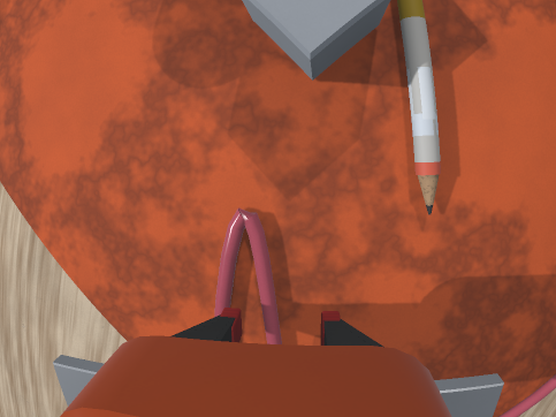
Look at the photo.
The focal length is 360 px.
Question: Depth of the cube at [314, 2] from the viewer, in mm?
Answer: 100 mm

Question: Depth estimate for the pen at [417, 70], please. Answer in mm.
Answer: 124 mm

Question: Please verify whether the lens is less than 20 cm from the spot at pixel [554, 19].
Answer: Yes

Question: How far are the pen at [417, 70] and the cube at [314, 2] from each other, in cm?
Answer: 4.9 cm

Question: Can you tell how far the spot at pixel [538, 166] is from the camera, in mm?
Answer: 132 mm

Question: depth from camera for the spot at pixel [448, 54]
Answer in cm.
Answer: 13.0 cm

